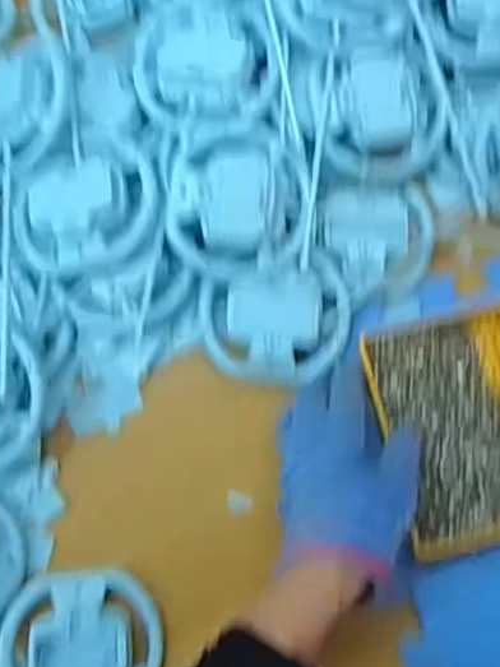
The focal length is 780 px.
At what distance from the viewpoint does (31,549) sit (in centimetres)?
54.7

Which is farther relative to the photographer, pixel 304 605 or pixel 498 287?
pixel 498 287

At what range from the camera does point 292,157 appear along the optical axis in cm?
52.8

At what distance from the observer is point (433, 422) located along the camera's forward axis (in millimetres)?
527

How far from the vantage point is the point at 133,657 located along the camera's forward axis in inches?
21.39

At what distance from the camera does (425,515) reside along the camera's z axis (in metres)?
0.52

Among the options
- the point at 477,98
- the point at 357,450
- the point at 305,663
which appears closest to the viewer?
the point at 305,663

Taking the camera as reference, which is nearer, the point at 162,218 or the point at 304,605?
the point at 304,605

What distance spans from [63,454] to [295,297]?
0.644 feet

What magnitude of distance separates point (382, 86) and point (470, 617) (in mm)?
371

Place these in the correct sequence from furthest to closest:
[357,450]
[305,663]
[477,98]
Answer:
[477,98], [357,450], [305,663]

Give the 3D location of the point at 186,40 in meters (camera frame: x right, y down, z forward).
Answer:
(-0.043, -0.202, 0.524)

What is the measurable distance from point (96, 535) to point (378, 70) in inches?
14.84

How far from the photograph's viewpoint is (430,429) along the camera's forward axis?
52.7 cm

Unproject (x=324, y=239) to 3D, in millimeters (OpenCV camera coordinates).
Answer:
(52, -67, 543)

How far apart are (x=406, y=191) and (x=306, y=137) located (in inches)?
3.42

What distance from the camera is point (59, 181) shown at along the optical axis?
512 mm

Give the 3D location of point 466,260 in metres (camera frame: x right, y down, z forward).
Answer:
(0.157, -0.054, 0.561)

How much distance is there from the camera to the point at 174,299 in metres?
0.55

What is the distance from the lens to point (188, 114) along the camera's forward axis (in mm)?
537

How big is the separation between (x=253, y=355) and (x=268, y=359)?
0.01m

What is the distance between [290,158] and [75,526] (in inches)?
11.54

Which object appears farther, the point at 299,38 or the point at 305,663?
the point at 299,38
